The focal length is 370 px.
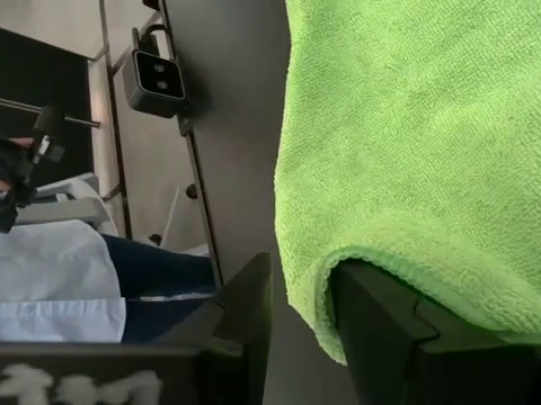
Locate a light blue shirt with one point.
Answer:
(17, 282)

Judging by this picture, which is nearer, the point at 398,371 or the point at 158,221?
the point at 398,371

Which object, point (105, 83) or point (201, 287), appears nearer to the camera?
point (201, 287)

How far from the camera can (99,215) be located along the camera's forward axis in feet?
3.800

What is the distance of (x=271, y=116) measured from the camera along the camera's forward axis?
0.861 feet

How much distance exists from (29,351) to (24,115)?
2557 millimetres

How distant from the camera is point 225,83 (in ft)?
0.973

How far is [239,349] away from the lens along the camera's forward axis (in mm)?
54

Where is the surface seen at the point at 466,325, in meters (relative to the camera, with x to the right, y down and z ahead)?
(0.034, 0.021, 0.063)

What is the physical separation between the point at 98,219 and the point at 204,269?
44.5 centimetres

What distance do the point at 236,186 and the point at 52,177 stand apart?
222.3 centimetres

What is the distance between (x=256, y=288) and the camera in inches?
3.11

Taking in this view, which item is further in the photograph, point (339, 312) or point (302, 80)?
point (302, 80)

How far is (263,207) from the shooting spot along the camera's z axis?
10.38 inches

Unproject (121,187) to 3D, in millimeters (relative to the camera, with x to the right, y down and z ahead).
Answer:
(-891, -91, 2164)

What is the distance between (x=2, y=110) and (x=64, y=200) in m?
1.328

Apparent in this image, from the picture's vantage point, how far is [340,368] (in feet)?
0.712

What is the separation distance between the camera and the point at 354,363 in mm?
86
